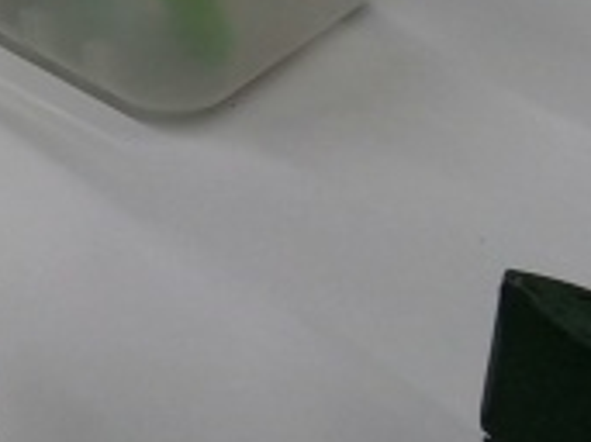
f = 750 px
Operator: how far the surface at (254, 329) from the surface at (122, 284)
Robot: 32 millimetres.
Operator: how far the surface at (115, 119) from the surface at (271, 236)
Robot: 61 millimetres.
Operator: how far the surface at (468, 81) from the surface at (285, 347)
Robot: 138 millimetres.
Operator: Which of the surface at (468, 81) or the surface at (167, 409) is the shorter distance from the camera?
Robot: The surface at (167, 409).
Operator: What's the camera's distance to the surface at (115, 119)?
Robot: 214 millimetres.
